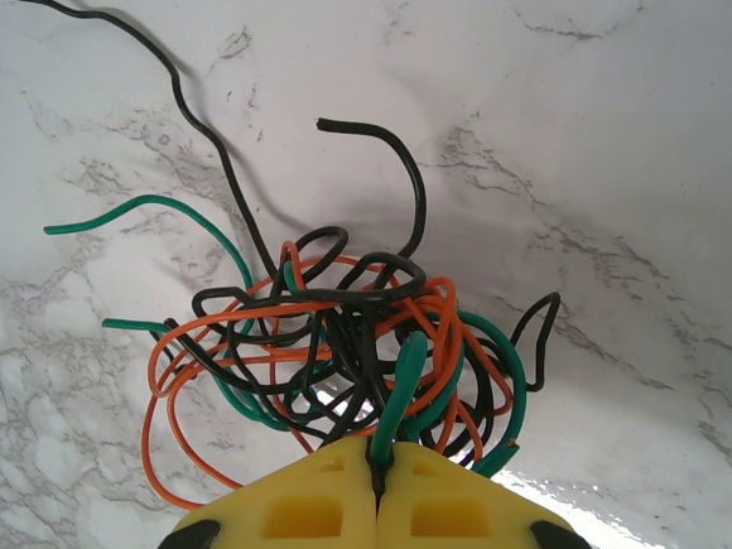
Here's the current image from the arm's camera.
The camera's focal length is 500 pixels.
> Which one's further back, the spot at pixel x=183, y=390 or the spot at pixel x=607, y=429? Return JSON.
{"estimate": "spot at pixel x=183, y=390"}
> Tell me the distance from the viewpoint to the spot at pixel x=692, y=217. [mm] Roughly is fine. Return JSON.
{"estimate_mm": 115}
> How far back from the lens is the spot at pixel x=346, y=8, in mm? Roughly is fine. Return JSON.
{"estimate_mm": 149}
